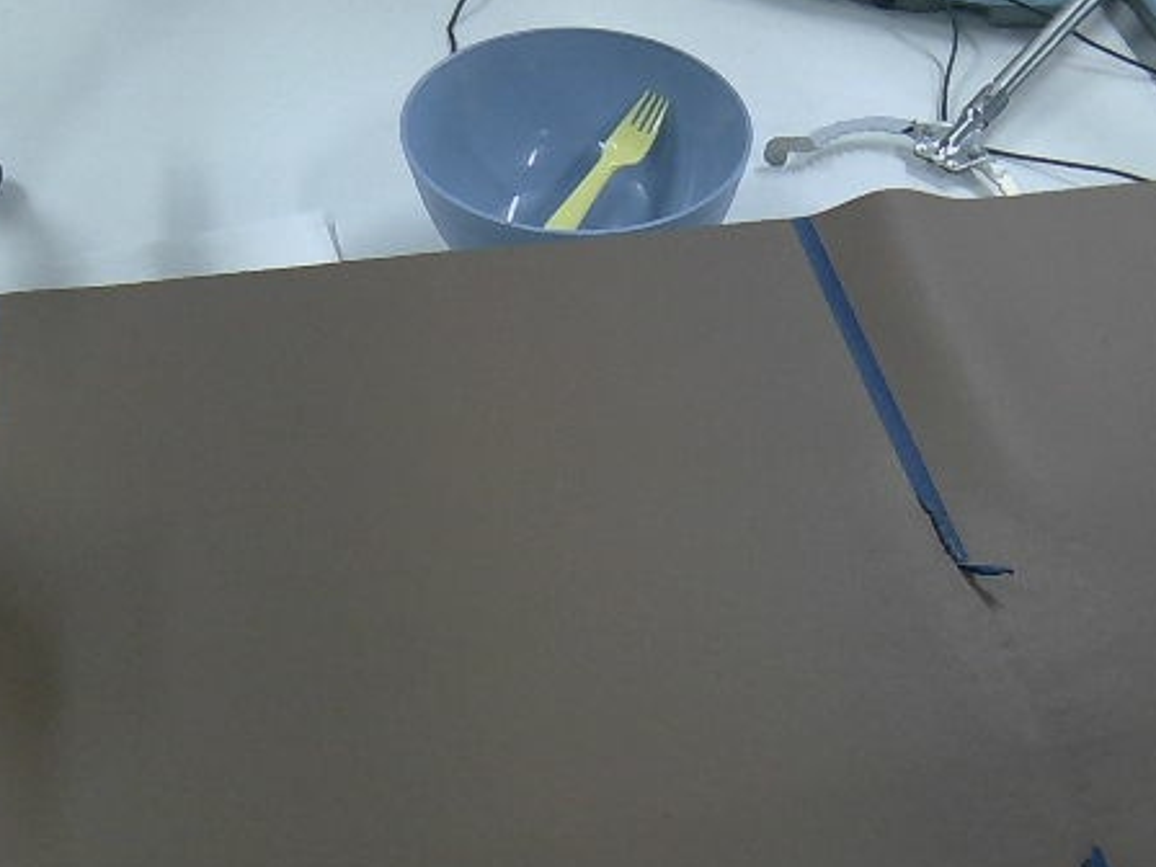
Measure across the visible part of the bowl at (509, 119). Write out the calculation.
Physical span ≈ 19.5 cm
Edge pixels: (404, 148), (746, 116)
Span in the image = √((746 − 404)² + (148 − 116)²) = 343 px
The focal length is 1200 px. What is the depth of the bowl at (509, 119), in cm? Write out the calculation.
Depth = focal length × physical span / span in the image = 1200 × 19.5 / 343 = 68.2 cm
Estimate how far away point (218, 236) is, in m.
0.745
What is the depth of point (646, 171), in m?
0.735
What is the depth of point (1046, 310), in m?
0.586
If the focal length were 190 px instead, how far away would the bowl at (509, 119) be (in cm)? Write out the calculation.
Depth = focal length × physical span / span in the image = 190 × 19.5 / 343 = 10.8 cm
